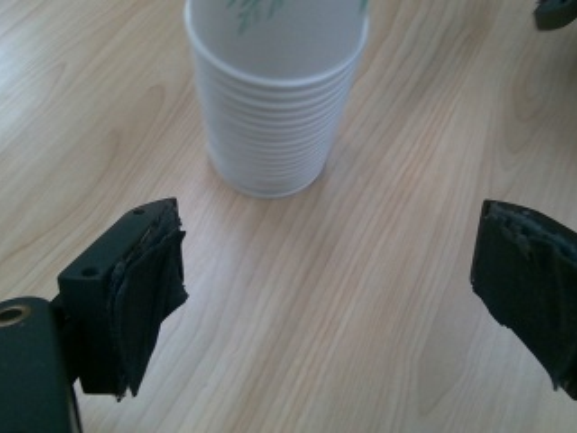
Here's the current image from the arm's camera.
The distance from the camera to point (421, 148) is twenty-five centimetres.
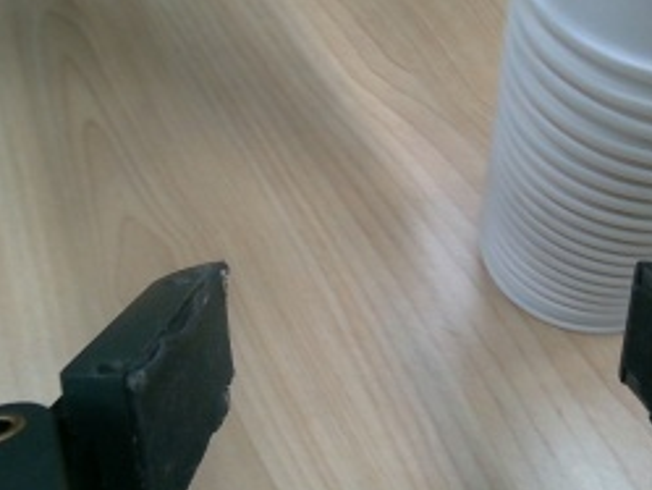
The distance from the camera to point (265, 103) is twenty-five centimetres.
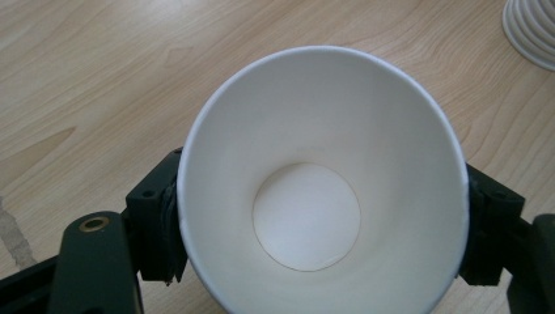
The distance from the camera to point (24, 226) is fifteen centimetres.
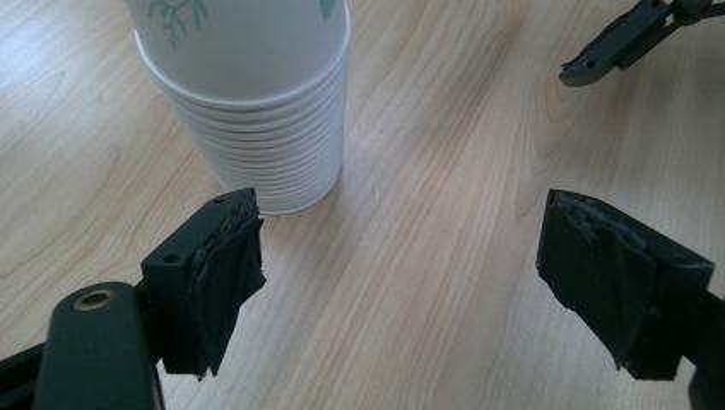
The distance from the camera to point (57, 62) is twenty-three centimetres.
